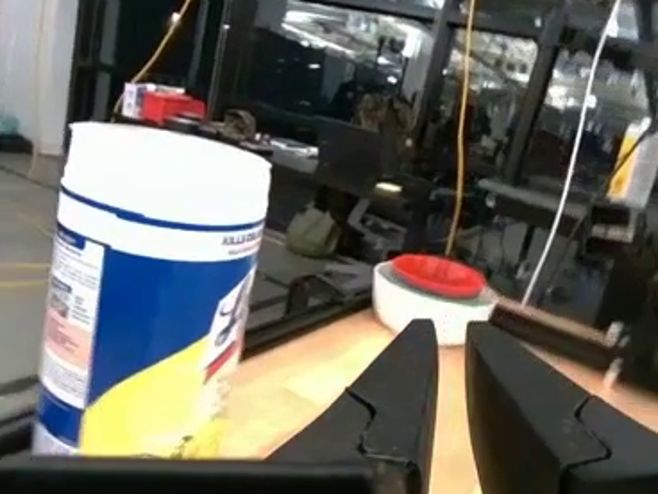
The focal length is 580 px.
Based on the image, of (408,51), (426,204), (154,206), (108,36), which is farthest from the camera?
(108,36)

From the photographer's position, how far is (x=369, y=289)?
787 mm

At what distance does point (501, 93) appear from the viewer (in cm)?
347.5

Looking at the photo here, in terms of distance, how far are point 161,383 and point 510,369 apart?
0.886ft

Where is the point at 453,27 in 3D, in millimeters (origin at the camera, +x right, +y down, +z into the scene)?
(787, -1379, 3563)

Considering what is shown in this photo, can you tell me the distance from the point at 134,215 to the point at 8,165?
16.140 ft

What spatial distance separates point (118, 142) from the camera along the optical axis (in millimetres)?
305

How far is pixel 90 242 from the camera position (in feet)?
0.98

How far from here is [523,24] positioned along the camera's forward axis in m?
3.32

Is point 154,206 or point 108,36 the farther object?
point 108,36

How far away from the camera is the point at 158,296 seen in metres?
0.30

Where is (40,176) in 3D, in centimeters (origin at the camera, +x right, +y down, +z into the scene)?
(-209.1, -51.8, 446.8)

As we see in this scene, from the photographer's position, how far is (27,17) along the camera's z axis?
4.75 metres

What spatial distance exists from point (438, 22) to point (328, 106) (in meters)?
0.96

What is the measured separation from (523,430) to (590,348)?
755 mm

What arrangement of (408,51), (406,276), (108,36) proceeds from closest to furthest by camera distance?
(406,276) < (408,51) < (108,36)

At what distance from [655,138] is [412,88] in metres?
2.46

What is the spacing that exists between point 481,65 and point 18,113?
3.69m

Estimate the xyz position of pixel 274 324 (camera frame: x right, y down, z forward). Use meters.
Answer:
(-0.055, 0.081, 0.618)

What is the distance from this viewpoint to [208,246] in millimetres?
304

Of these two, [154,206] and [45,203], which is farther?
[45,203]

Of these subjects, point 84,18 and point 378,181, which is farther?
point 84,18

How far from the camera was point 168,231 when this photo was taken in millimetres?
294
